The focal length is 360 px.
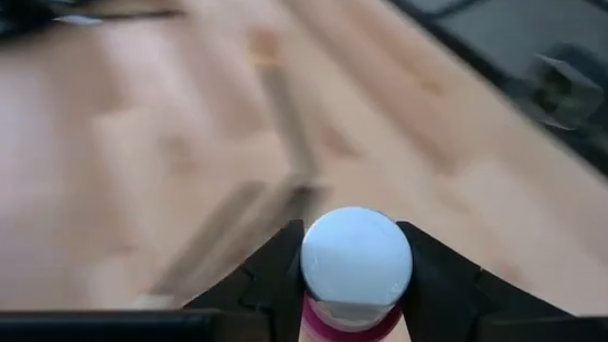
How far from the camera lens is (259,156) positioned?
30.3cm

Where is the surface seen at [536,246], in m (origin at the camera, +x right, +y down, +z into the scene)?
(0.159, 0.052, 0.235)

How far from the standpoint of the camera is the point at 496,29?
1.173 ft

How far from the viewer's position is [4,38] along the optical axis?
0.428m

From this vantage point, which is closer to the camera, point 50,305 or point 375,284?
point 375,284

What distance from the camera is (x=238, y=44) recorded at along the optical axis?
0.386 m

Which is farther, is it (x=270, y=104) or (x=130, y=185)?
(x=270, y=104)

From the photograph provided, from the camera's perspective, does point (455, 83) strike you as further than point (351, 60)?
No

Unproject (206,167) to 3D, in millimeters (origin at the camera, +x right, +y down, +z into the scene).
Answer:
(-81, -3, 304)

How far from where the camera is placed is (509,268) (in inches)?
9.03

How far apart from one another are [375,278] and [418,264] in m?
0.011

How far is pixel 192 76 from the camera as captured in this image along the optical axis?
36.7 centimetres

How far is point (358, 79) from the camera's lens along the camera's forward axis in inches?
13.35

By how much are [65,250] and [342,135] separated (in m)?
0.236

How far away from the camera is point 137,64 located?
38.6cm

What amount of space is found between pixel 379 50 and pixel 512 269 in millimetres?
236

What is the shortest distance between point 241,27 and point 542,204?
1.113 feet
